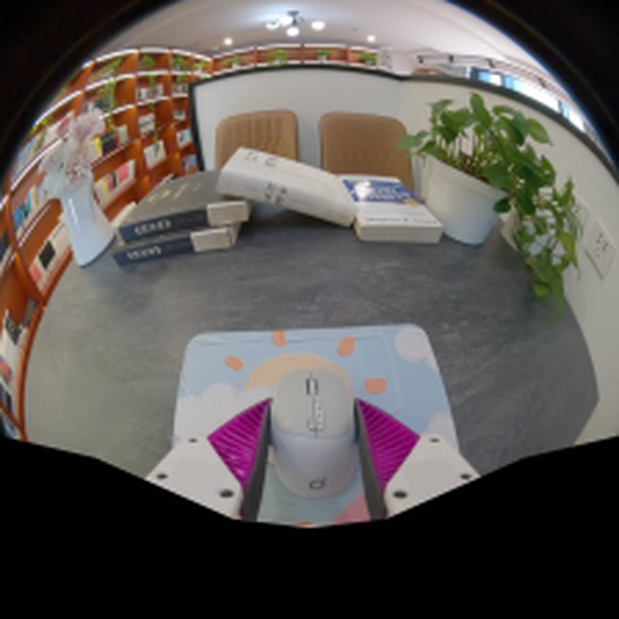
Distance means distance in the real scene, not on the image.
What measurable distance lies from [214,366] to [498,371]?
0.311 m

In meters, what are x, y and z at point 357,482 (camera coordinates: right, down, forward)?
(0.038, 0.138, 0.152)

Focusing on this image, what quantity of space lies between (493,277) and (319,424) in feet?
1.188

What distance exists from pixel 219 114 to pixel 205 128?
110mm

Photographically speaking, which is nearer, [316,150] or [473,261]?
[473,261]

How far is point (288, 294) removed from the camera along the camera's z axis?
27.9cm

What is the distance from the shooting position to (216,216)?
312 mm

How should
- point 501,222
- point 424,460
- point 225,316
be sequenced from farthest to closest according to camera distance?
1. point 501,222
2. point 225,316
3. point 424,460

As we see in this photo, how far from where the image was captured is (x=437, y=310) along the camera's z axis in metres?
0.262

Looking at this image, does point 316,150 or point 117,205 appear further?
point 117,205

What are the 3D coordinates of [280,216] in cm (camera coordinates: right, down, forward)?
(-5.1, -15.7, 39.0)

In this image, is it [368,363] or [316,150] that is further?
[316,150]

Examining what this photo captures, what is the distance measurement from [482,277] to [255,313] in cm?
33.4

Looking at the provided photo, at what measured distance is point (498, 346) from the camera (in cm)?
22.6

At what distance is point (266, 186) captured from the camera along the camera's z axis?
299 millimetres

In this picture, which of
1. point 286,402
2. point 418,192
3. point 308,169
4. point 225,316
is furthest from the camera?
point 418,192

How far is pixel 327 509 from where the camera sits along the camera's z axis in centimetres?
13.7

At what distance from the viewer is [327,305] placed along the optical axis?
0.268 meters

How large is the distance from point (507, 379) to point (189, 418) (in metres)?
0.337

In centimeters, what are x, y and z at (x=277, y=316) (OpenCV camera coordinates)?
(-3.5, 0.8, 25.8)

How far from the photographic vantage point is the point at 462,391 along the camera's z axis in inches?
7.76

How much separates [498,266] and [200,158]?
1435mm

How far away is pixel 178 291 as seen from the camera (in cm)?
28.3
